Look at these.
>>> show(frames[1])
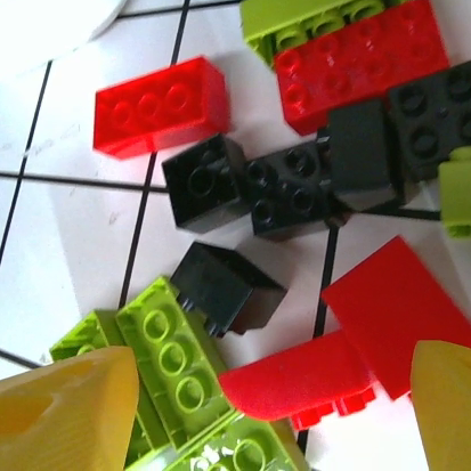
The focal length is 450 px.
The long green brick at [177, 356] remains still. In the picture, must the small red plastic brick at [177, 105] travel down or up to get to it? down
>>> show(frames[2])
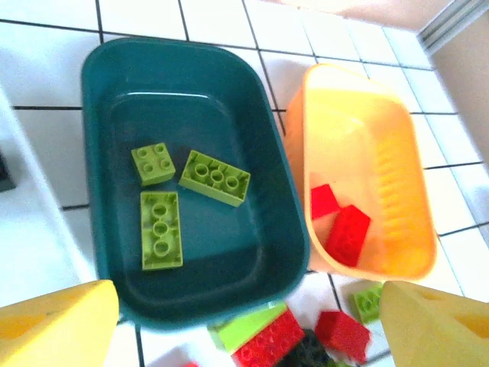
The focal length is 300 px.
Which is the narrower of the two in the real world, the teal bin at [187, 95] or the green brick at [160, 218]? the green brick
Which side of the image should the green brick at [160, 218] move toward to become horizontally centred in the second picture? right
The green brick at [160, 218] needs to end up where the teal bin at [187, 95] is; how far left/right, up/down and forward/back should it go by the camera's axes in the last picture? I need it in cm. right: 0.9 centimetres, up: 12.7 centimetres, forward: 7.7 centimetres
